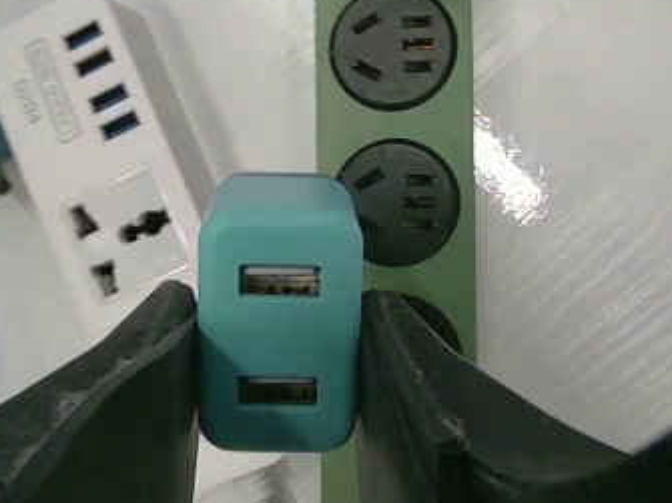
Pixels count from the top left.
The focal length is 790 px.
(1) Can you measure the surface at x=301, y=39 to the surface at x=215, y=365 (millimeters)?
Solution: 160
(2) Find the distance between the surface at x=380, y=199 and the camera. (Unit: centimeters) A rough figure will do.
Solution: 22
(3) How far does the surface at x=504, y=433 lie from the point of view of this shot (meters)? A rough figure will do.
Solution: 0.08
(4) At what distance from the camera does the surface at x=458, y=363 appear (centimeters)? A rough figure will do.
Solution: 10
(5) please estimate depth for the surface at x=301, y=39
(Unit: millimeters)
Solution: 256
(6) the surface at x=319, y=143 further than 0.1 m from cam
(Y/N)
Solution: Y.
